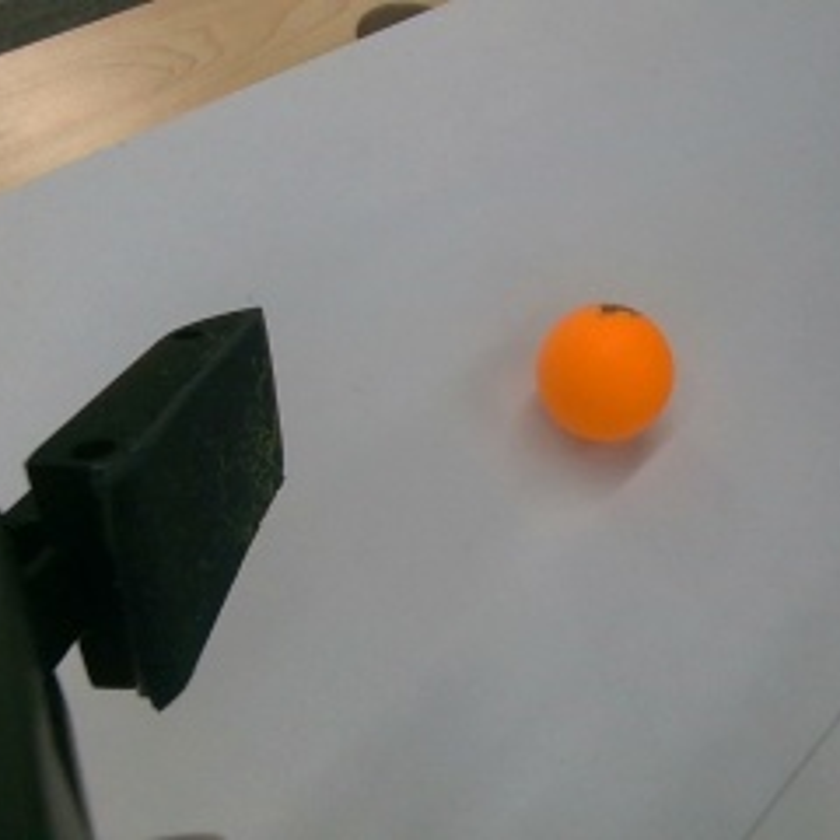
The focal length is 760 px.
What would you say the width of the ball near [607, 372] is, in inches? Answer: Probably around 1.5 inches.
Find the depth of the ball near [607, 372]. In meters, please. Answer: It's 0.208 meters away.
